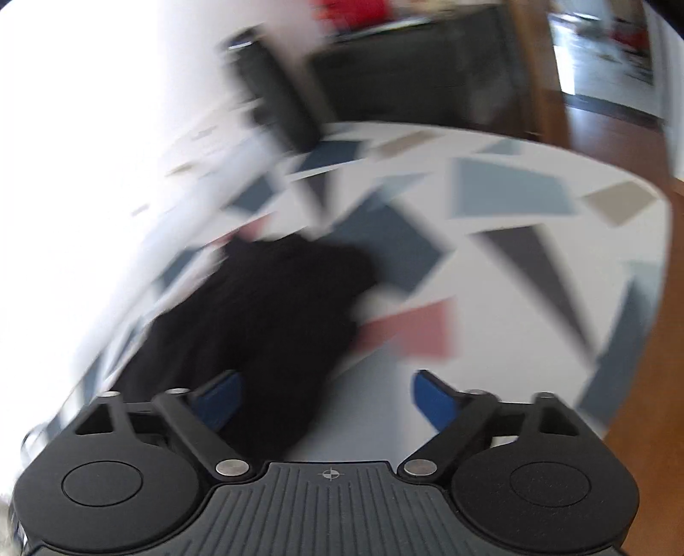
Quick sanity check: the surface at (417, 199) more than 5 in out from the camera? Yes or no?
Yes.
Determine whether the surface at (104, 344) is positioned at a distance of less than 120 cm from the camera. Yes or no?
Yes.
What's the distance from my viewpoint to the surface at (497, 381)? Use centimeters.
Roughly 17.5 cm.
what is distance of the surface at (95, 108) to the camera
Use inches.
Roughly 12.8 in.
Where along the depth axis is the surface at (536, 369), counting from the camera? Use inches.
Roughly 6.5 in.
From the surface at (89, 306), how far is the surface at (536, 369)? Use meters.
Roughly 0.611 m.
